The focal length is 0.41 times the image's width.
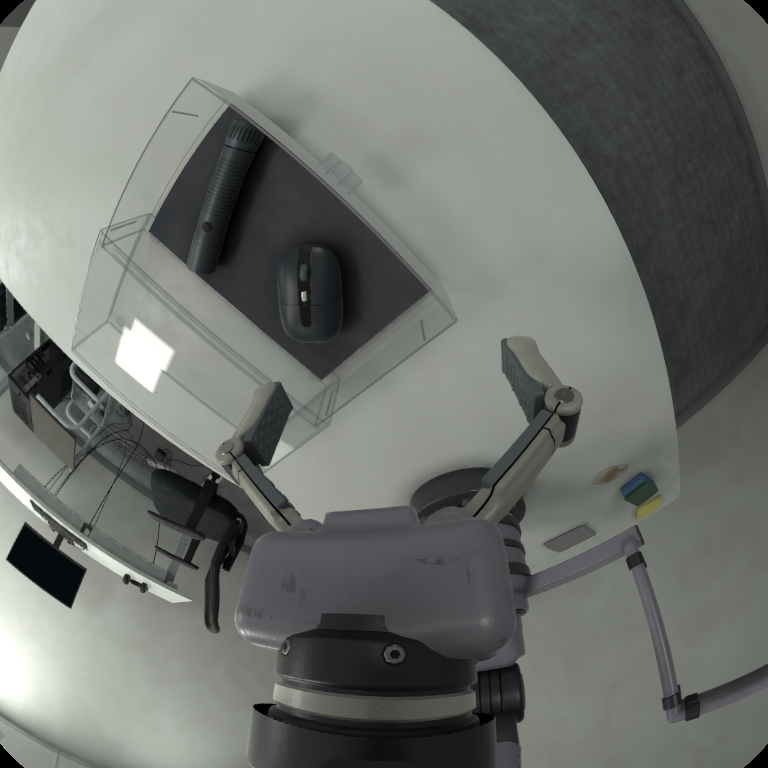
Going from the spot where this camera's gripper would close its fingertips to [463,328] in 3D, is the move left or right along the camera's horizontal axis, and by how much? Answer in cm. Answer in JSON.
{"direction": "right", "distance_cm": 8.4}

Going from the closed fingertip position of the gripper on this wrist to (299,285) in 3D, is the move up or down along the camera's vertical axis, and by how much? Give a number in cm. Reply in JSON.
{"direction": "up", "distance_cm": 8.4}

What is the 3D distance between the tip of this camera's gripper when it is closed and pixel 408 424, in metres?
0.298

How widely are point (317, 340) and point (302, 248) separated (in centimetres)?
9.1

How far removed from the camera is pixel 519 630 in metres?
0.305

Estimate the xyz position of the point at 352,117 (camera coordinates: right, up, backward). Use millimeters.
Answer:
(-28, 236, -210)

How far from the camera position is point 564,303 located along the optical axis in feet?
1.012

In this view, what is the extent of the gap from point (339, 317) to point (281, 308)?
0.185 ft

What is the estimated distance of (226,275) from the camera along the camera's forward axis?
292 mm

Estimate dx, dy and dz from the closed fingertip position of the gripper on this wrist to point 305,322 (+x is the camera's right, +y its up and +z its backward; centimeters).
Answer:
(-7.5, 5.3, -15.6)

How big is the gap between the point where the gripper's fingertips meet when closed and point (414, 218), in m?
0.206

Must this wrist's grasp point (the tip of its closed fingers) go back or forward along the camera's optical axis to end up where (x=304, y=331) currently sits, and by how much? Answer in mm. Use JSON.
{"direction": "forward", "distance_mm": 163}

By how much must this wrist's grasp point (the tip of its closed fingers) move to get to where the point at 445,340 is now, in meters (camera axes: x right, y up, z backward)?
(0.066, 0.044, -0.215)

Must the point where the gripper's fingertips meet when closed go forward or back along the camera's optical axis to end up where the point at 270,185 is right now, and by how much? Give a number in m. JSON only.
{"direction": "forward", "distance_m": 0.110}

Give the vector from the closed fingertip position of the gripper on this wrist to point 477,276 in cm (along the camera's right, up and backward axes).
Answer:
(9.2, 10.4, -16.9)

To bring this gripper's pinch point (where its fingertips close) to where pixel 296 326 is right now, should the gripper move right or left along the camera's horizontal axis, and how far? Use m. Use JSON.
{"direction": "left", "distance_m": 0.085}

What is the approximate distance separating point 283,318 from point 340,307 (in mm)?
56

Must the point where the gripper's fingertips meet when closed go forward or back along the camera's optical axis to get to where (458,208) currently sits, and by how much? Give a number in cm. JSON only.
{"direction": "forward", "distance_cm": 13.0}

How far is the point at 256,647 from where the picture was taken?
2056mm

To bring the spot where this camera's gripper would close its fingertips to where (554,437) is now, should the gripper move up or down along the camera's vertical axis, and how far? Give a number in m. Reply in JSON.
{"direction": "down", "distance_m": 0.019}
